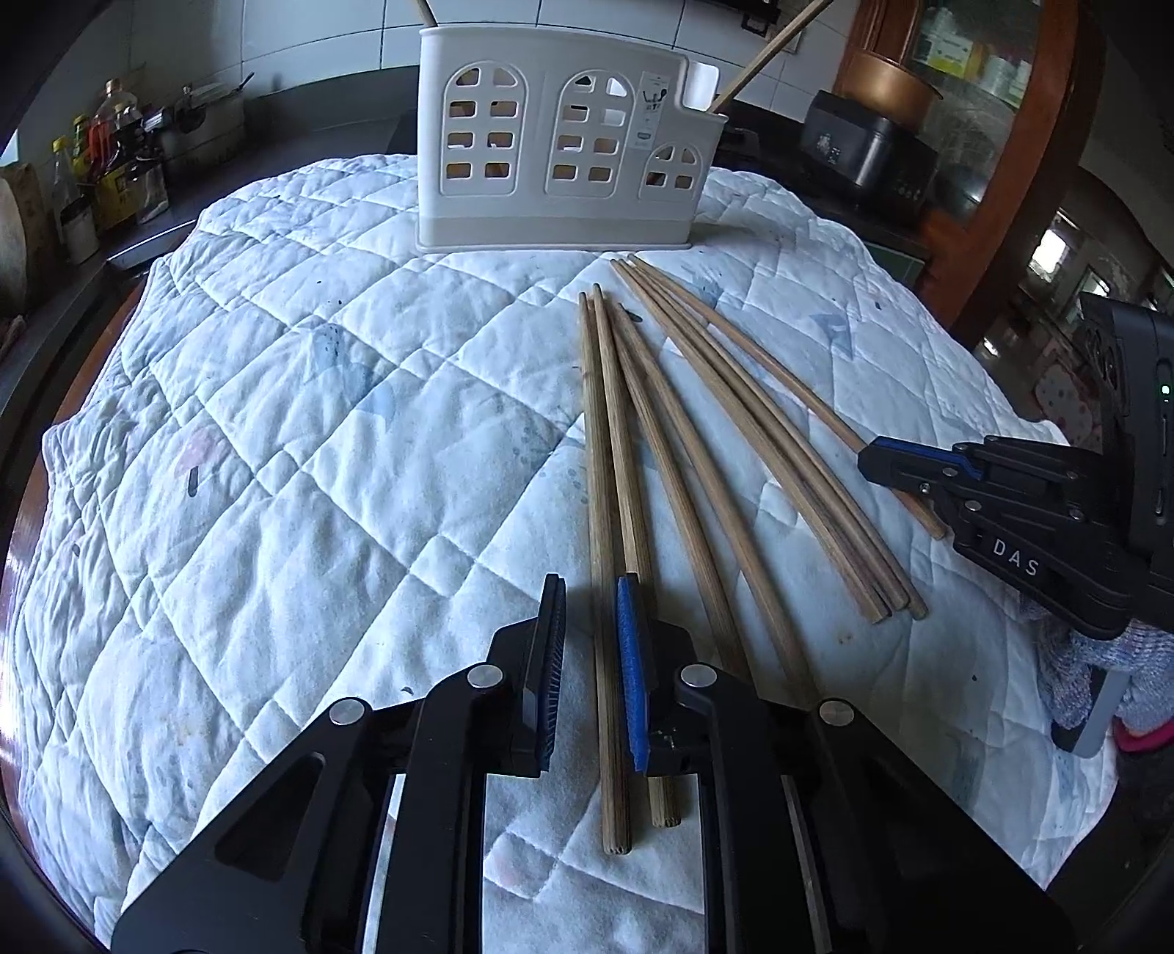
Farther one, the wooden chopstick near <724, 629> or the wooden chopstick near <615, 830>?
the wooden chopstick near <724, 629>
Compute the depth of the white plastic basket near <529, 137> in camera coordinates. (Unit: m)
0.197 m
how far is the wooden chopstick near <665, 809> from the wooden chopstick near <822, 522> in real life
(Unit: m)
0.116 m
